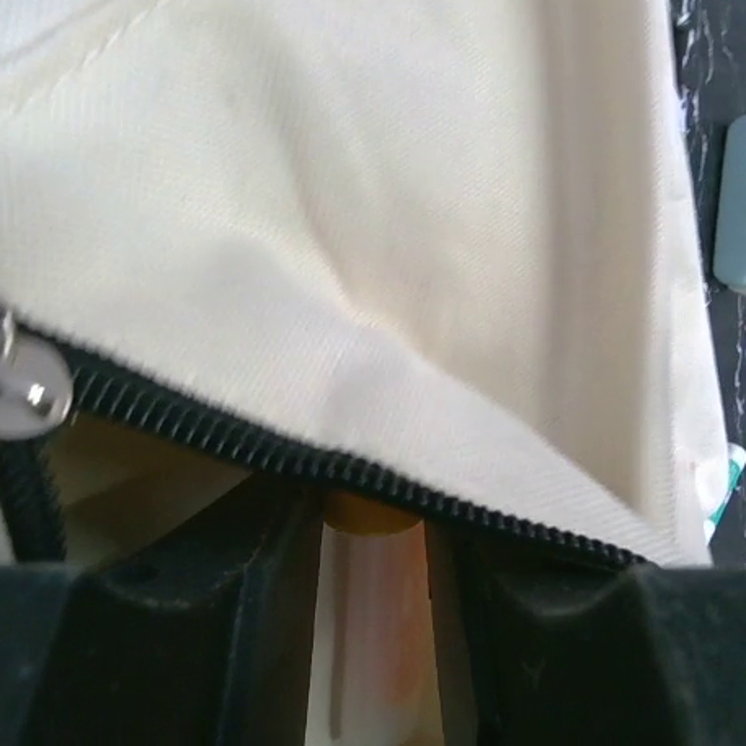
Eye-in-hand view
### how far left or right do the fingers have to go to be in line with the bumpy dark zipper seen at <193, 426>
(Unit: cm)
2 left

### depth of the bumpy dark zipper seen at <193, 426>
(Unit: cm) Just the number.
8

